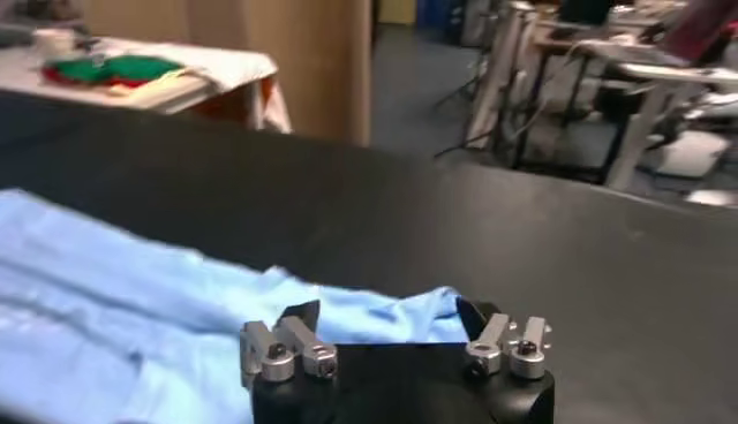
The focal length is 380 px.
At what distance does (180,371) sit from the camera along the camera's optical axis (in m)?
0.285

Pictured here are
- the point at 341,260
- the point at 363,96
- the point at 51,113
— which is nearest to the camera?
the point at 341,260

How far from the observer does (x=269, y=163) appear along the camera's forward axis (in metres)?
0.583

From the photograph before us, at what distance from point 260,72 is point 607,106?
3230 millimetres

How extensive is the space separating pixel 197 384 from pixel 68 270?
197 millimetres

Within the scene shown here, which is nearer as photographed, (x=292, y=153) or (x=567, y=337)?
(x=567, y=337)

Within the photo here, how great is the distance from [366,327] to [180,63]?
38.58 inches

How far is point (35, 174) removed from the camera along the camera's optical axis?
53.2 centimetres

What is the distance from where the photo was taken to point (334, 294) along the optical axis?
0.342 meters

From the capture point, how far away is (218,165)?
57.1 cm

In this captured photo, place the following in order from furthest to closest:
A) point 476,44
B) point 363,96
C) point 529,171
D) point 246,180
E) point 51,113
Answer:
point 476,44 → point 529,171 → point 363,96 → point 51,113 → point 246,180

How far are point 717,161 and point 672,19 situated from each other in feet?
3.194

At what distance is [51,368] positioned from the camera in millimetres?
282

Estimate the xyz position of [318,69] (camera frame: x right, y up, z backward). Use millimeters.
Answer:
(-264, 748, -1924)

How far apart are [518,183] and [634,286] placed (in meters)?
0.212

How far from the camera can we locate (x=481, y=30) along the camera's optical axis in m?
5.055

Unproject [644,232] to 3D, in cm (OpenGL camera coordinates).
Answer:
(33.9, -1.9, -46.6)

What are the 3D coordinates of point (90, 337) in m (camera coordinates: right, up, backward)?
(-0.230, -0.099, -0.308)

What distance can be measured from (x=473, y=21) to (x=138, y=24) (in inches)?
171.78

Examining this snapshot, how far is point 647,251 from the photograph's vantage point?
1.425 ft

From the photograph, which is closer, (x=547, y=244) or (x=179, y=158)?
(x=547, y=244)

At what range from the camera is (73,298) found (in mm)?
338
